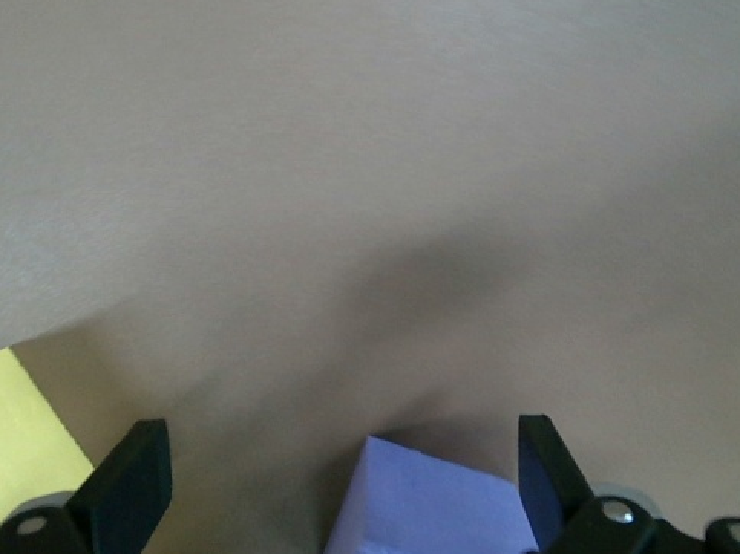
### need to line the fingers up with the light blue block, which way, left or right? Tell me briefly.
Pretty sure it's right.

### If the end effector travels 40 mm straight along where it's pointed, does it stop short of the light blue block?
No.

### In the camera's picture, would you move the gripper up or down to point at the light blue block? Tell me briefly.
The answer is down.

